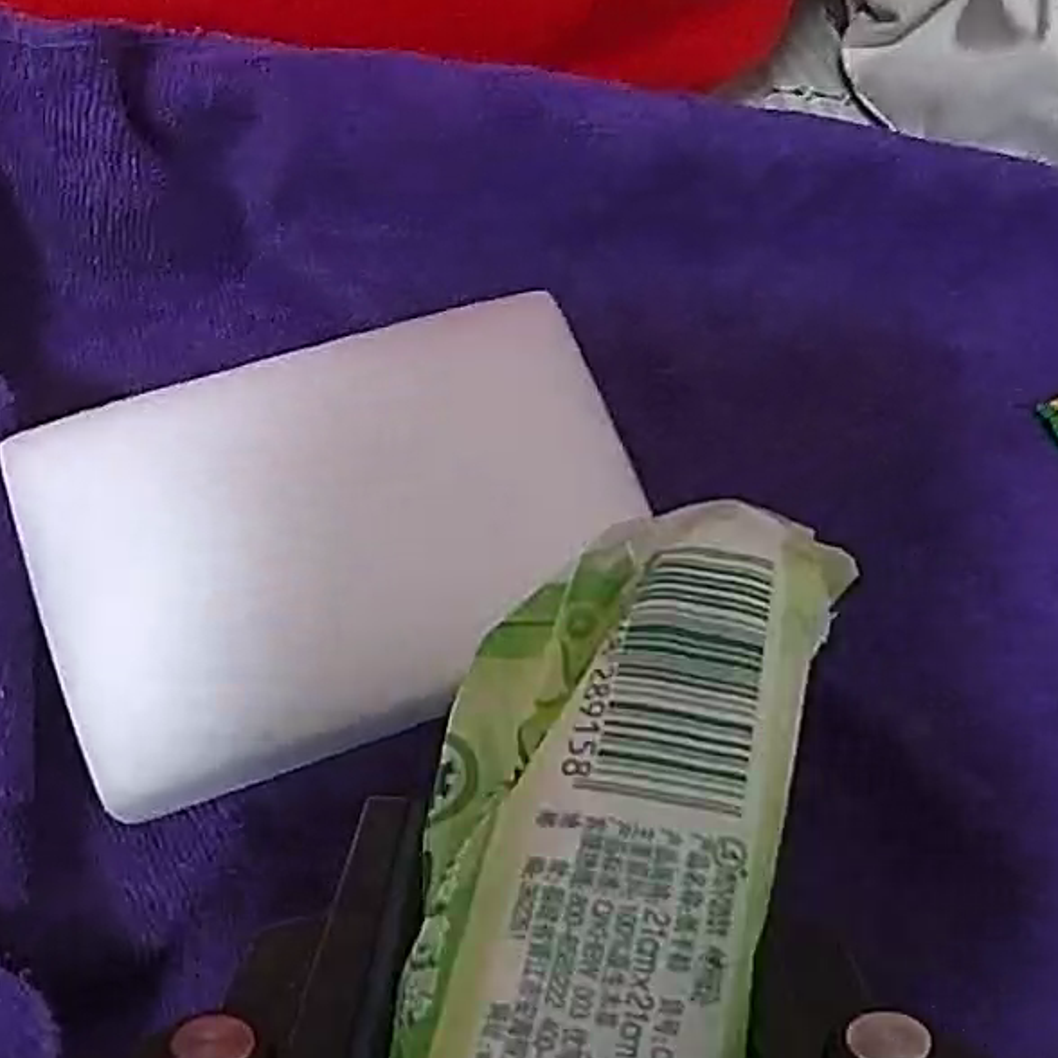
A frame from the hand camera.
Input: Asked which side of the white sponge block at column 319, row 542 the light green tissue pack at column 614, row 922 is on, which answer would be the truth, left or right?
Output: Right.
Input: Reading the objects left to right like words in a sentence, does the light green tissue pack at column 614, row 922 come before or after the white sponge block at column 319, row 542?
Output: After.
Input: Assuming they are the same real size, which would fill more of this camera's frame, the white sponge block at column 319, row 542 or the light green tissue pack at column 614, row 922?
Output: The light green tissue pack.
